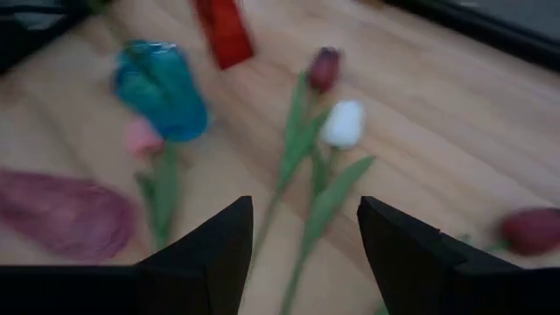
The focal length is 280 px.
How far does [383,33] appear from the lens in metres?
0.330

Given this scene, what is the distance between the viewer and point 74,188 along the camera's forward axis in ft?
0.740

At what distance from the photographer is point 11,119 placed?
1.160 feet

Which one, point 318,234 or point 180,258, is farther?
point 318,234

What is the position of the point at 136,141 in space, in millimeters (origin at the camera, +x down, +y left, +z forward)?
(-18, 149, 288)

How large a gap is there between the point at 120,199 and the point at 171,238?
0.062 metres

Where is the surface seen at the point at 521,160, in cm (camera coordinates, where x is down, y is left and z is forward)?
(0.1, -20.6, 24.1)

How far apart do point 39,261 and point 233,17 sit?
301 mm

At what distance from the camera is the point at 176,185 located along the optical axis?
271 mm

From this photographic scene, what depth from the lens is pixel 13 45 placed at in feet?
1.270

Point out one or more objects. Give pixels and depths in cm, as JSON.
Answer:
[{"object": "maroon bud", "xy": [323, 65], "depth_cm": 28.1}, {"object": "white bud", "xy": [343, 122], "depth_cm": 25.4}]

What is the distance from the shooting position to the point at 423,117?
273 millimetres

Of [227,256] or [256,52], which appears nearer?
[227,256]

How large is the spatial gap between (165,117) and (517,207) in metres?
0.305

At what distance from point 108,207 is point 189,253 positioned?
224mm

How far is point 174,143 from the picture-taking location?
0.975ft

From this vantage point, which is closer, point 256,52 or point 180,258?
point 180,258

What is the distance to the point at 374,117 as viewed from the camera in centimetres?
28.0
